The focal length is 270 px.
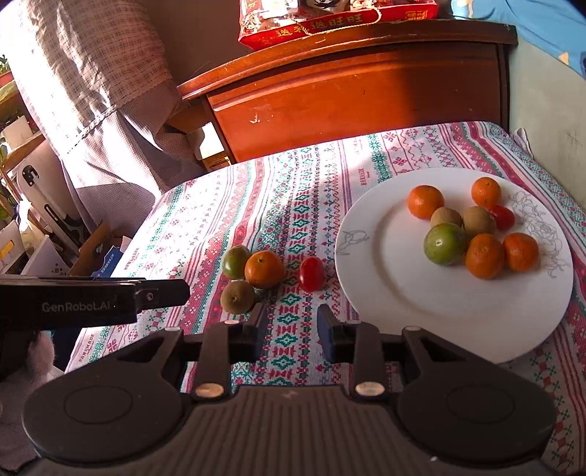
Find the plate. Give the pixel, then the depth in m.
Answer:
(370, 252), 0.209 m

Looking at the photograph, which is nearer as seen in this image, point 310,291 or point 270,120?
point 310,291

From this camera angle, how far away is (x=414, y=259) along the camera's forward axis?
195 millimetres

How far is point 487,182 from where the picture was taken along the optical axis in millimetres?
189

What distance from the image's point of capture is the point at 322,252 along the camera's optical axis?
0.239 m

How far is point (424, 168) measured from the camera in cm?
27.9

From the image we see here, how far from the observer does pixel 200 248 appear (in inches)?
11.55

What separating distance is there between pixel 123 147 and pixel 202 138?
0.180 meters

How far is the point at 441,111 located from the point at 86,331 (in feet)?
1.811

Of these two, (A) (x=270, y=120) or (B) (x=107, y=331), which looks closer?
(B) (x=107, y=331)

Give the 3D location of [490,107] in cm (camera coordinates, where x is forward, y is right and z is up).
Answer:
(27.4, 29.1, 19.9)

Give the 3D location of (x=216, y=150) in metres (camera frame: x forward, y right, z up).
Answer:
(0.550, -0.158, 0.206)

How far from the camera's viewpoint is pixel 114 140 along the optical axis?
1.529ft

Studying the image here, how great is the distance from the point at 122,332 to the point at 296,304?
194 mm

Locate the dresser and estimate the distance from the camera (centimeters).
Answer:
[351,98], 32.3 centimeters

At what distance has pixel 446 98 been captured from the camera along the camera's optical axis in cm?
28.7

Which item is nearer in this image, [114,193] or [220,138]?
[220,138]

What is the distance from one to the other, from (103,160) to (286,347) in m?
0.582

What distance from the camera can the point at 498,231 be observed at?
0.177 metres
